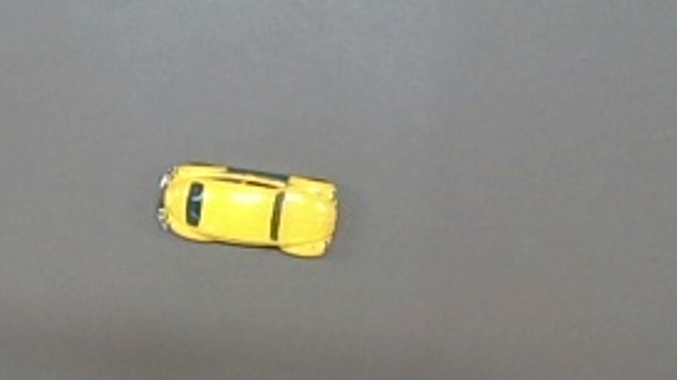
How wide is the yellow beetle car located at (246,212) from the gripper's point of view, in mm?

Maybe 47 mm.

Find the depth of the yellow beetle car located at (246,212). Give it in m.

The depth is 0.574 m.

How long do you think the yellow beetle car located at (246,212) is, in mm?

close to 110 mm

